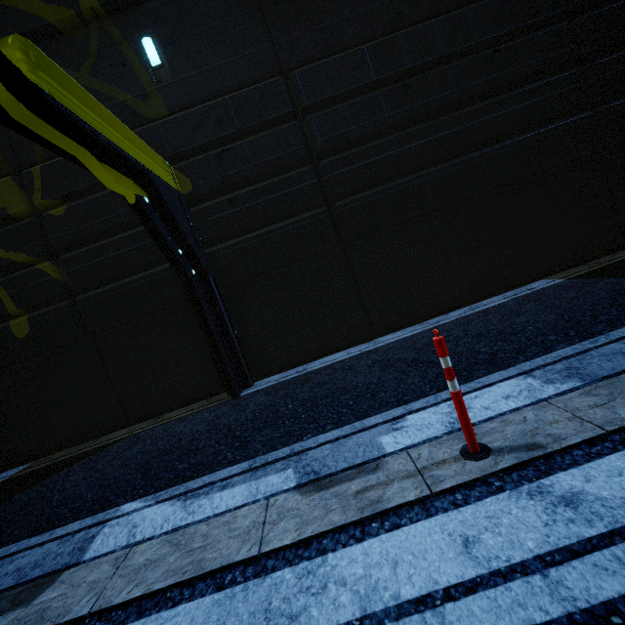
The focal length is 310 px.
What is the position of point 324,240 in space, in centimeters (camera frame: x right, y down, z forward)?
(26, -155, 674)

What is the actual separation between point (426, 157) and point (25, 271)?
8.89m

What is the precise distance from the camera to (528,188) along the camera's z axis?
22.8 ft

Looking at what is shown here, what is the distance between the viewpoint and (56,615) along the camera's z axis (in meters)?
2.22

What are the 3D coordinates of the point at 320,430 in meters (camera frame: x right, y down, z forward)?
(0.10, 1.37, 3.62)

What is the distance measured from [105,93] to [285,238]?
4881 millimetres

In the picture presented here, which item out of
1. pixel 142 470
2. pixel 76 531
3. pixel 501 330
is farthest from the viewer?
pixel 501 330

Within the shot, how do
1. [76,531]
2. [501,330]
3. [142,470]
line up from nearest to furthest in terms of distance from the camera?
[76,531]
[142,470]
[501,330]

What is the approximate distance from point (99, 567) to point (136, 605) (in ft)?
2.41

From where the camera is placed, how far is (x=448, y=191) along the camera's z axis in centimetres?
670

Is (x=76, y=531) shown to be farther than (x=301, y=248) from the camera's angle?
No

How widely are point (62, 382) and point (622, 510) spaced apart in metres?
9.16

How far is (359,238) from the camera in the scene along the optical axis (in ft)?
22.9

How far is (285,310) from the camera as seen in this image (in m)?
7.07

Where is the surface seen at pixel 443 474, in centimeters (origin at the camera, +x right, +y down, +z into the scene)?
(94, 116, 224)

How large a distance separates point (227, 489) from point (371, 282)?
16.8ft

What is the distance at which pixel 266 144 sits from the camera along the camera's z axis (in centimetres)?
656

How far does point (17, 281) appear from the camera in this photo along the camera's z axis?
6707 millimetres

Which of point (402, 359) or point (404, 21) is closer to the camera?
point (402, 359)

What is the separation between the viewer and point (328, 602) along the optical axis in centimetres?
167

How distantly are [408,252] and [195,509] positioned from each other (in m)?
6.11

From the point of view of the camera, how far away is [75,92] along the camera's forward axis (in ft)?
12.3

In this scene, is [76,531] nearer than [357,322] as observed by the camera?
Yes
